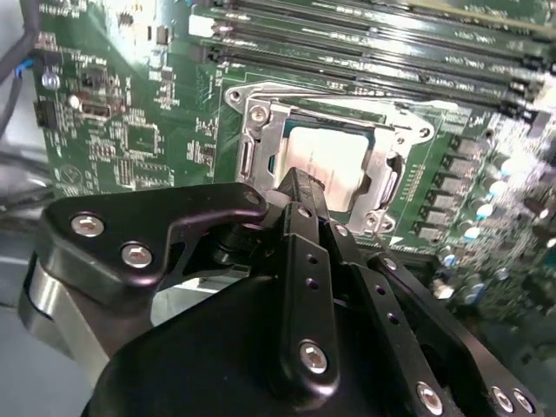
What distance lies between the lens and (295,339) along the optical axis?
0.07 meters

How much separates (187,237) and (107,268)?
0.097 ft

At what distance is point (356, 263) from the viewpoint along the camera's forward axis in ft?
0.36

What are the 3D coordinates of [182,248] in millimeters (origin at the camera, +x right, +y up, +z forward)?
(-26, -12, 97)

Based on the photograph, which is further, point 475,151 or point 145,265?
point 475,151

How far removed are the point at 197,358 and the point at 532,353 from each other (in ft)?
0.72

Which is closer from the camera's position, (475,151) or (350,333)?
(350,333)

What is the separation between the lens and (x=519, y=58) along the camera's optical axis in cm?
15.1

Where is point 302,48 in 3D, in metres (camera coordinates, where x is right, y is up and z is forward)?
(0.012, 0.070, 0.153)

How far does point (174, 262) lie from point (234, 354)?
0.04 m

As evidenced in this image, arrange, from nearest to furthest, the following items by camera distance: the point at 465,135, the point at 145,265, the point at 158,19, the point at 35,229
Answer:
the point at 145,265, the point at 158,19, the point at 465,135, the point at 35,229

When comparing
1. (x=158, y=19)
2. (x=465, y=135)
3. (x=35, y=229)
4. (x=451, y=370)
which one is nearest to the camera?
(x=451, y=370)

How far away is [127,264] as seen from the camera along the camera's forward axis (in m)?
0.07

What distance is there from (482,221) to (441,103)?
79 mm

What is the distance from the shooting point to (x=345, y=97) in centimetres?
16.3

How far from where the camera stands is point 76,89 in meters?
0.17

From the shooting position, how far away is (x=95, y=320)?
0.07 metres

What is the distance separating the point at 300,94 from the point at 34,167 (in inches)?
6.54

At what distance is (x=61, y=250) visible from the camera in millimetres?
67

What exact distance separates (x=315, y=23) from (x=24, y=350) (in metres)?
0.21

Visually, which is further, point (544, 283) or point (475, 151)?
point (544, 283)

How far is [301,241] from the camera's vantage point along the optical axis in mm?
101

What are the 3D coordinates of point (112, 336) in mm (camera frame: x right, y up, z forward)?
(-32, -25, 66)
